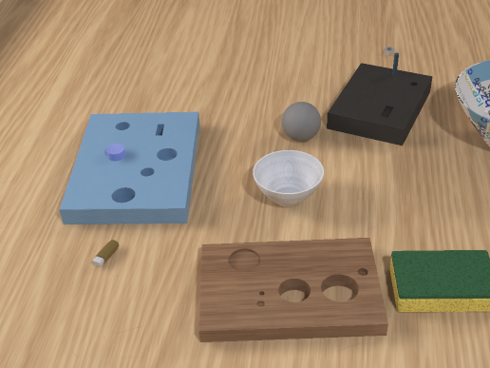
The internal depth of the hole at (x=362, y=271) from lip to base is 6 millimetres.
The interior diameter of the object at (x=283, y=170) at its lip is 87 millimetres.
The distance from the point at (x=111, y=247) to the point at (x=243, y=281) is 178 millimetres.
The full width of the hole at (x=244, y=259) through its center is 38 millimetres.
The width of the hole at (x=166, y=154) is 29 millimetres.
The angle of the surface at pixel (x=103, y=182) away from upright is 90°.
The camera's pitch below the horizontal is 39°.
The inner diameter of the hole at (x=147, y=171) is 19 millimetres.
